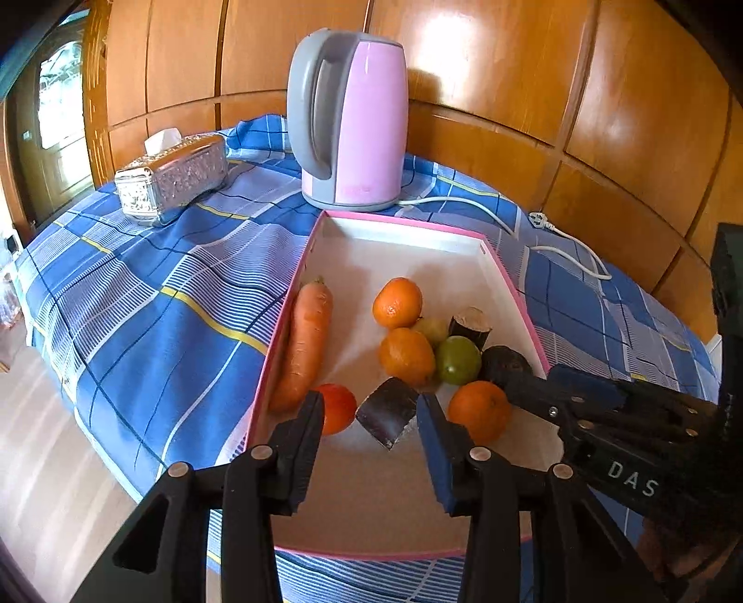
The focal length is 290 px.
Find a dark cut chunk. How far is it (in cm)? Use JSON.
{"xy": [388, 411], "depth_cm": 13.8}
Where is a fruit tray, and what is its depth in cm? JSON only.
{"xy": [408, 241], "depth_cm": 30.1}
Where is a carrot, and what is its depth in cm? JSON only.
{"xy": [304, 346], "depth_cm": 17.0}
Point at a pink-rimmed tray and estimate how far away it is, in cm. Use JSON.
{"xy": [297, 278], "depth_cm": 21.1}
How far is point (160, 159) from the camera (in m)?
0.259
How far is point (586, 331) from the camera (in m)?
0.266
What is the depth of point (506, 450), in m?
0.156
